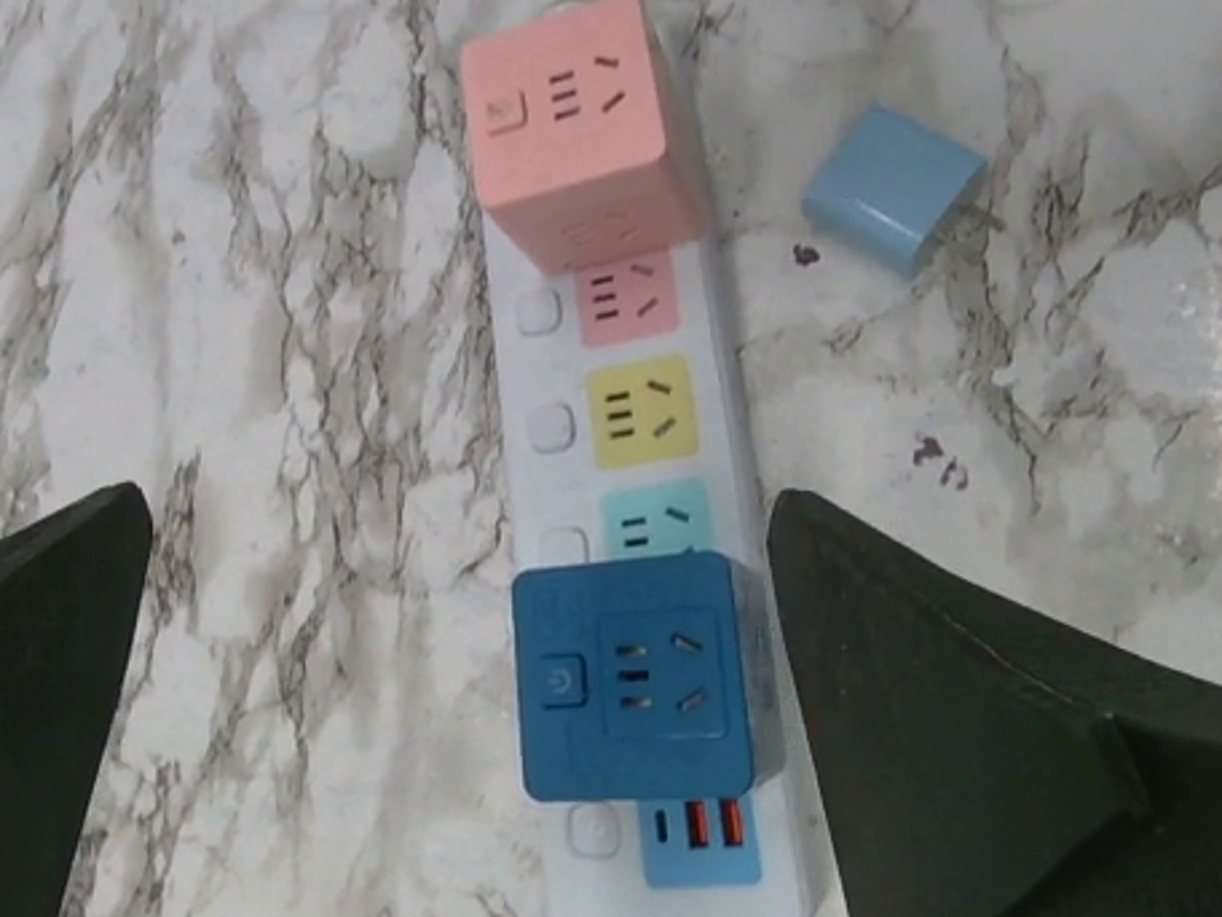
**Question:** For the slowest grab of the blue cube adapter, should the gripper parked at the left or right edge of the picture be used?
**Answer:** Left.

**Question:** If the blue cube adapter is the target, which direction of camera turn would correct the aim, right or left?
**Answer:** Right.

